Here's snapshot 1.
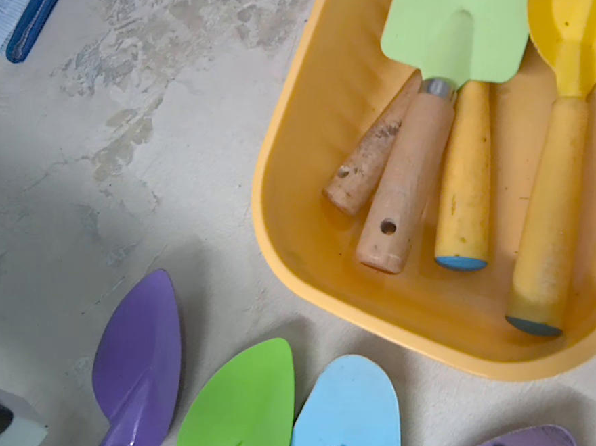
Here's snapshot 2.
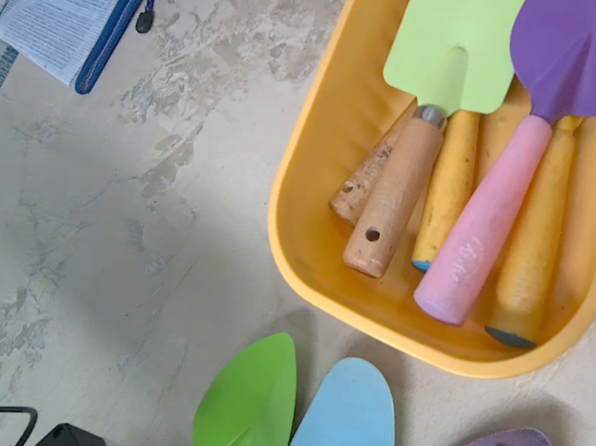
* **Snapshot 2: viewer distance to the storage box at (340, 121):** 0.256 m.
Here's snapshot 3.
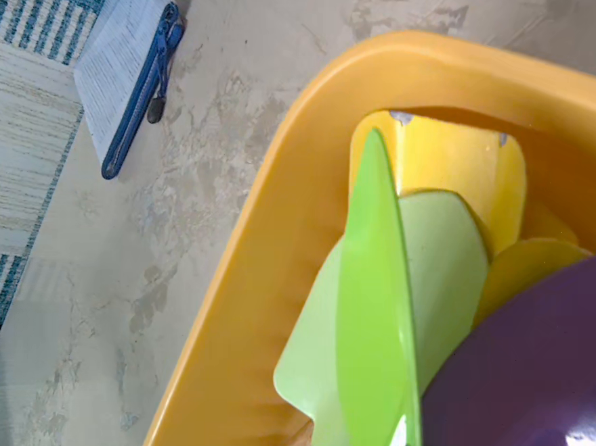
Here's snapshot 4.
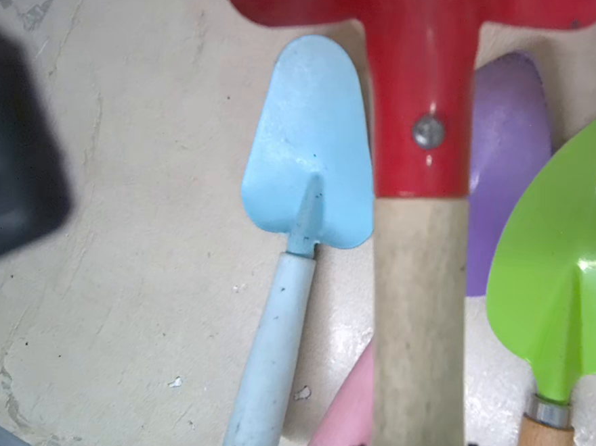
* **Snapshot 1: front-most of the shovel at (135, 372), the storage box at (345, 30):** The storage box.
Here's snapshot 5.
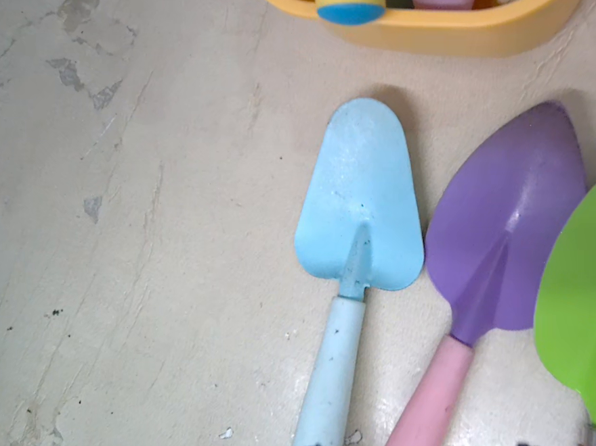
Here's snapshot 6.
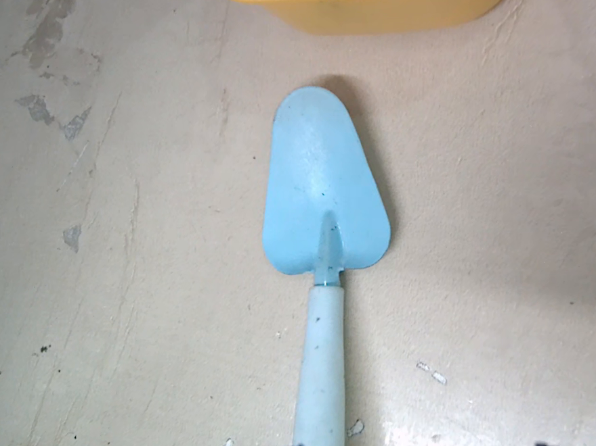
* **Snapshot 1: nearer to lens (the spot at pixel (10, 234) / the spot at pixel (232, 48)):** The spot at pixel (232, 48).
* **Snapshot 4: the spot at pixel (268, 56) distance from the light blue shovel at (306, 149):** 0.053 m.
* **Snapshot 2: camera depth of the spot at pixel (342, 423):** 0.251 m.
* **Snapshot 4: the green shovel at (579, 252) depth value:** 0.173 m.
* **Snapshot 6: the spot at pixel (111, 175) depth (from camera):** 0.344 m.
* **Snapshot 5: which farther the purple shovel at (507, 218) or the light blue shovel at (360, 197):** The light blue shovel.
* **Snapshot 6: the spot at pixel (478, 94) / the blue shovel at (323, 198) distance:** 0.096 m.
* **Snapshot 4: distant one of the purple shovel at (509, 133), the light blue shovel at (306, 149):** The light blue shovel.
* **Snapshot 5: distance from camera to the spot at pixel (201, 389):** 0.303 m.
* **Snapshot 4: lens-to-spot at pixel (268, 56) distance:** 0.252 m.
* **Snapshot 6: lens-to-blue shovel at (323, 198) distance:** 0.252 m.
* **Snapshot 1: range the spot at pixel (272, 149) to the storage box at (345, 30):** 0.070 m.
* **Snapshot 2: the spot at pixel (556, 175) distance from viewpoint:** 0.200 m.
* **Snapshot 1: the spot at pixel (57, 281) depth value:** 0.384 m.
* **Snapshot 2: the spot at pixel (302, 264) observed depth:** 0.236 m.
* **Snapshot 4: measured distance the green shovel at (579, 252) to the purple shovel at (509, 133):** 0.057 m.
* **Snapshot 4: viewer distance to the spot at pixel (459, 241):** 0.075 m.
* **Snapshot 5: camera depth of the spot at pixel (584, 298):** 0.184 m.
